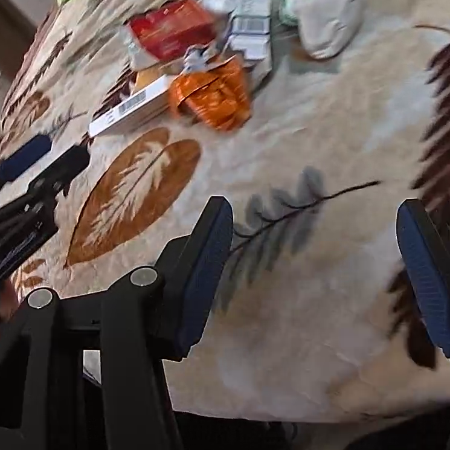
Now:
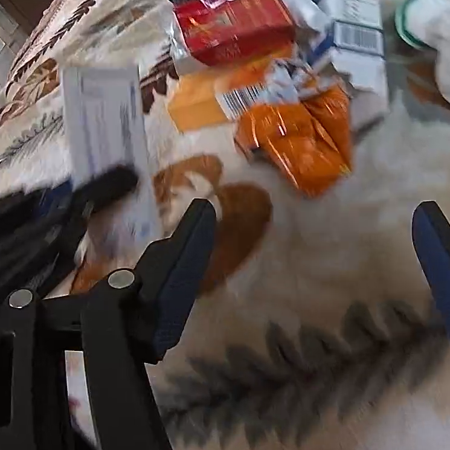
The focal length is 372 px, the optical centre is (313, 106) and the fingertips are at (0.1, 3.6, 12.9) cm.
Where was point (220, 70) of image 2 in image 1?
[164, 62]
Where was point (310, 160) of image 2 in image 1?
[215, 107]
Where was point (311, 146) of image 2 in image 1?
[216, 97]
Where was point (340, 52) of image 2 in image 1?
[236, 36]
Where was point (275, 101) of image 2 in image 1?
[189, 72]
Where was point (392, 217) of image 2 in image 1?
[276, 138]
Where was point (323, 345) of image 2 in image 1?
[235, 232]
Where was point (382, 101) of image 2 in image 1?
[266, 64]
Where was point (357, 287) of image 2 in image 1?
[253, 186]
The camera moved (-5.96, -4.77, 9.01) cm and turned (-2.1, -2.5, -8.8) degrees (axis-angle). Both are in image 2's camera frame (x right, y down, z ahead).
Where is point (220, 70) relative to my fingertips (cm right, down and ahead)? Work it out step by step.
In image 1: (164, 62)
Lens distortion: too large to triangulate
Depth ≈ 27.0 cm
Right of the camera ≈ -6.9 cm
Down from the camera ≈ -2.7 cm
From the fingertips = (right, down, depth) - fingertips = (-6.9, -2.7, 27.0) - (0.1, 3.6, 12.9) = (-7.0, -6.3, 14.1) cm
Between the fingers? no
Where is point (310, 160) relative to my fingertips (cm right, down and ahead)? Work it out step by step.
In image 1: (215, 107)
Lens distortion: small
Without the rotation = (215, 107) rotated by (2.1, 2.5, 8.8) degrees = (234, 80)
Disparity in y = 80 - 160 = -80 px
Pixels from centre = 80 - 106 = -26 px
Depth = (focal length * move down - pixels from centre * move ahead) / disparity = (372 * (-4.77) - (-26) * 9.01) / (-80) = (-1774.44 - (-234.26)) / (-80) = -1540.18 / (-80) = 19.3 cm
Right of the camera = (x - centre x) * depth / focal length = (310 - 313) * 19.3 / 372 = -0.2 cm
Down from the camera = (y - centre y) * depth / focal length = (160 - 106) * 19.3 / 372 = 2.8 cm
From the fingertips = (right, down, depth) - fingertips = (-0.2, 2.8, 19.3) - (0.1, 3.6, 12.9) = (-0.3, -0.8, 6.4) cm
Between the fingers? no
